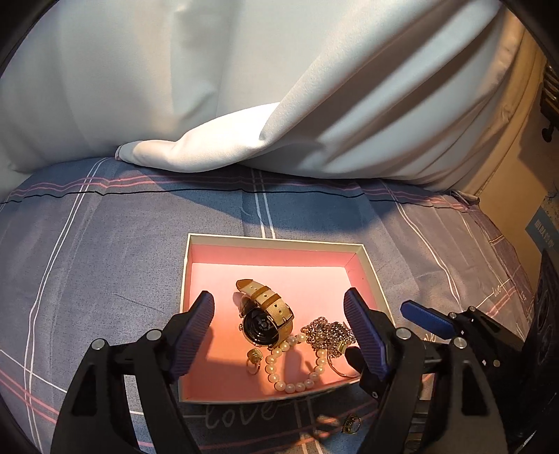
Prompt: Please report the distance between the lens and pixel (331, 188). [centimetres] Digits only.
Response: 37.3

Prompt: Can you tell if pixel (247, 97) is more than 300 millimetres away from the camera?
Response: No

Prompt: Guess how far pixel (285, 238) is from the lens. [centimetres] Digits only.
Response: 28.0

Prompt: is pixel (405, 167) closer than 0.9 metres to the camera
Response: Yes

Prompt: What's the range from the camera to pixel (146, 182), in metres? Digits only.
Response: 0.279

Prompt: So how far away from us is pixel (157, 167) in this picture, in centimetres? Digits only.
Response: 26.7

